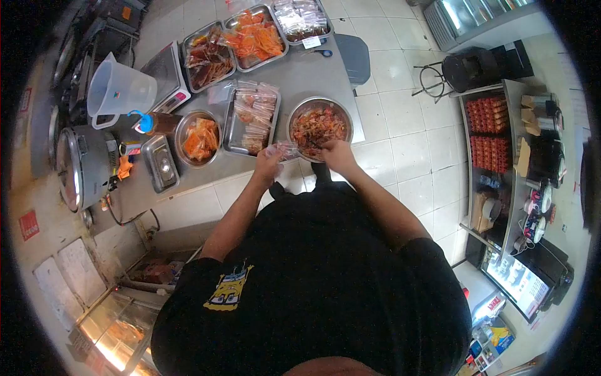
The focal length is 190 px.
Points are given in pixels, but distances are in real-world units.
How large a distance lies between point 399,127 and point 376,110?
0.810ft

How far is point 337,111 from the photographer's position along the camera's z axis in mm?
628

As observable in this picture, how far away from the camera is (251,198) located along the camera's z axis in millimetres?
504

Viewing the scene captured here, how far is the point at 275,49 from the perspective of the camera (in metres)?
0.534

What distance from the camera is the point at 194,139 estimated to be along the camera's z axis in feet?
2.044

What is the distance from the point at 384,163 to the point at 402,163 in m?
0.182

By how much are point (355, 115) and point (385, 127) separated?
0.965m

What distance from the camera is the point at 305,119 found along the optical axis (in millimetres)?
638

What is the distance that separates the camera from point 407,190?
155.6cm

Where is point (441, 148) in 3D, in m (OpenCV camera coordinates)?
(1.341, -0.351, 1.479)

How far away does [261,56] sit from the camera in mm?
592

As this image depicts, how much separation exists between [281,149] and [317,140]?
186mm

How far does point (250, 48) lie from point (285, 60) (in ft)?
0.471

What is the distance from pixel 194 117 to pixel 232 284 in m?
0.601

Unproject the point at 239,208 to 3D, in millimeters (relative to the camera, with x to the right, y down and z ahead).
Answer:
(-165, 60, 483)

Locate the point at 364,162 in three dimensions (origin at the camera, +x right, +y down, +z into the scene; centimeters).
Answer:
(49.7, -18.6, 150.2)

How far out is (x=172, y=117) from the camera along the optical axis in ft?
1.984

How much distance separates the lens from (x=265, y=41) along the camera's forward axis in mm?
535
